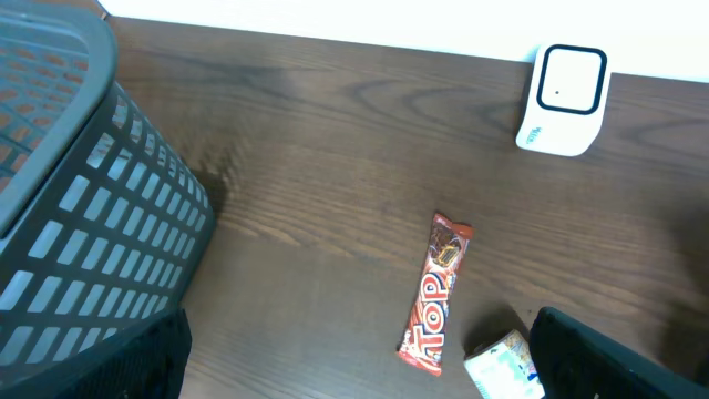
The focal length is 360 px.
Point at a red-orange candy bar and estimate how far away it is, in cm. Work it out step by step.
Location: (451, 234)
Edge pixels: (417, 367), (451, 222)
Size in pixels = √((451 - 417)² + (367 - 222)²) = 149 px
Real size ≈ 17.6 cm
Depth = focal length × real size / size in pixels = 360 × 17.6 / 149 = 42.5 cm
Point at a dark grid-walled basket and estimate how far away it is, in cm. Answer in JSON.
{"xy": [106, 216], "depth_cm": 29.4}
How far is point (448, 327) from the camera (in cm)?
42.0
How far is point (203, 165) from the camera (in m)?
0.54
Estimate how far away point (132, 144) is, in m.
0.30
